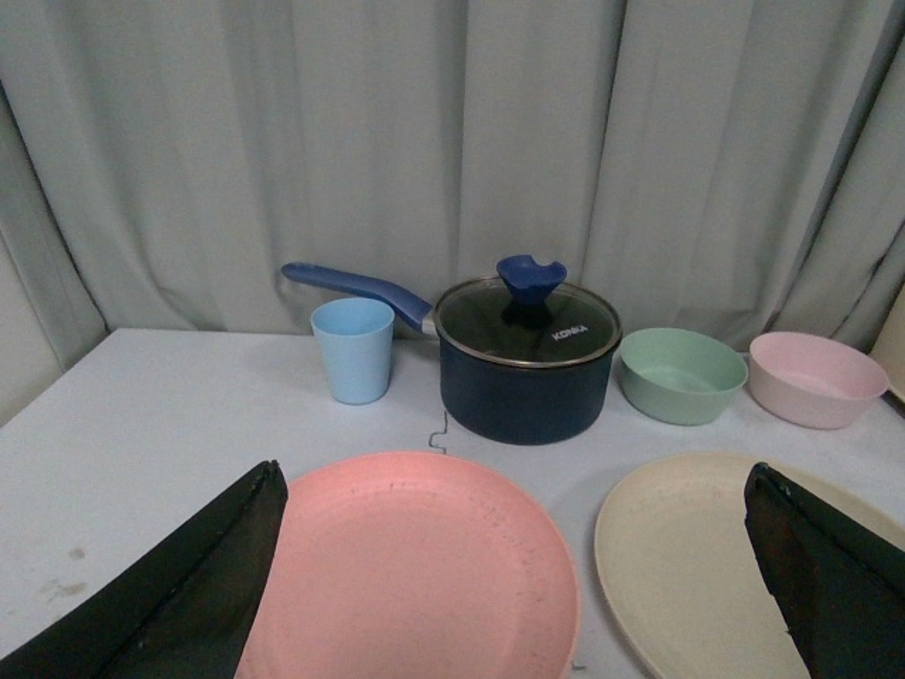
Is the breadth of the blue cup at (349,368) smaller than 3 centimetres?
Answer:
Nope.
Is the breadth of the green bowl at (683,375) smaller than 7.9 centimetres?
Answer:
Nope.
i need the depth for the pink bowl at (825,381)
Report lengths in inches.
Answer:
Looks like 23.4 inches.
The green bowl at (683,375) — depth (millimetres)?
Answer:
Maybe 599 millimetres.
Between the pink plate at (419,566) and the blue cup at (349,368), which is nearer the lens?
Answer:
The pink plate, I think.
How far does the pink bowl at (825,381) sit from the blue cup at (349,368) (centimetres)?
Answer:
Close to 49.6 centimetres.
